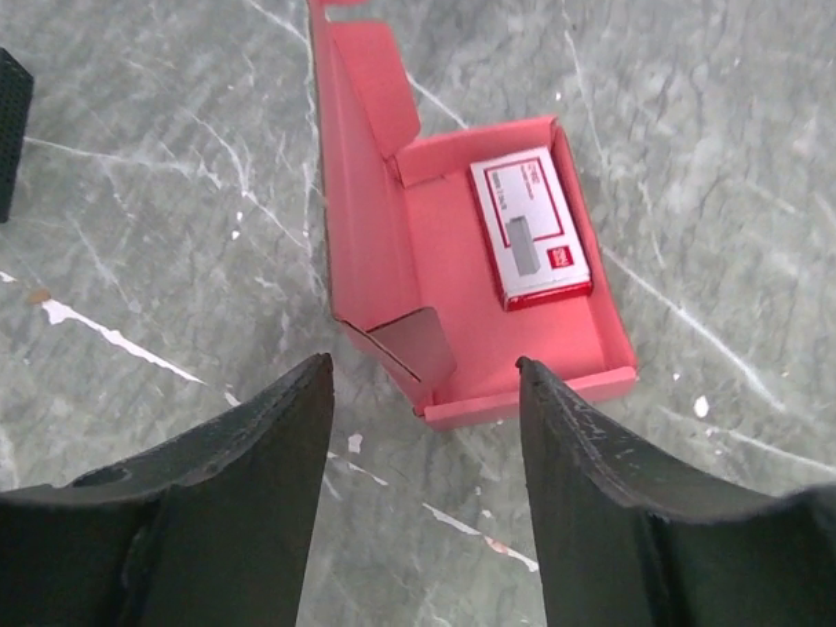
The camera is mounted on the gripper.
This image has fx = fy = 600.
**Question:** Width of the small white-and-red carton please.
**Answer:** 3.7 centimetres.

**Question:** Please tell me the depth of the small white-and-red carton as seen from the camera.
**Answer:** 25.5 centimetres.

